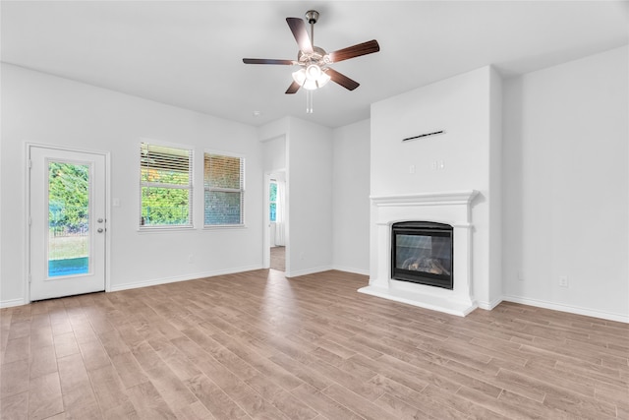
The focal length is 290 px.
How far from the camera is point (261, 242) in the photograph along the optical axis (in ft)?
20.3

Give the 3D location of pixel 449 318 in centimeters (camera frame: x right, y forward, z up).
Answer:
(147, 321, -118)

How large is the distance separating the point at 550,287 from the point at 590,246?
2.06 ft

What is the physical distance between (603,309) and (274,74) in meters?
4.64

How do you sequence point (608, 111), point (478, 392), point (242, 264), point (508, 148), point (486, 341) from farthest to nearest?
1. point (242, 264)
2. point (508, 148)
3. point (608, 111)
4. point (486, 341)
5. point (478, 392)

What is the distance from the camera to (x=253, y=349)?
2.47 metres

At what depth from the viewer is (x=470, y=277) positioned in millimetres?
3613

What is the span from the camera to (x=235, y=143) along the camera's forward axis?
18.9 feet

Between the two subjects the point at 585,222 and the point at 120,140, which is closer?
the point at 585,222

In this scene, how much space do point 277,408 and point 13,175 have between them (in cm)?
426

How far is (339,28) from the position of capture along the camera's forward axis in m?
2.82

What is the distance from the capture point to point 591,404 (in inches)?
69.8

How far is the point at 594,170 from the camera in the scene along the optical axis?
3273 mm

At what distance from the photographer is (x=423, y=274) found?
4062 millimetres

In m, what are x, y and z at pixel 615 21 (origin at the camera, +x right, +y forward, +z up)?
(2.79, 2.73, 1.75)

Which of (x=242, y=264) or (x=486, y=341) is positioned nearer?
(x=486, y=341)

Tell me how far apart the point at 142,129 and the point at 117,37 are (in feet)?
6.05

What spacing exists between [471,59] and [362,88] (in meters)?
1.37

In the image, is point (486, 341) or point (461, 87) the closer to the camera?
point (486, 341)

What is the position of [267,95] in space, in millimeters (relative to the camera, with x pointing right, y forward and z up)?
(-709, 4473, 1731)

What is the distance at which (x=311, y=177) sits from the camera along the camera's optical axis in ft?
18.8

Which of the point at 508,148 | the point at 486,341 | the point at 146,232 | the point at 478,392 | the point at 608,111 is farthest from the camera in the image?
the point at 146,232

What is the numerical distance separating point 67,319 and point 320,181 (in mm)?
4307
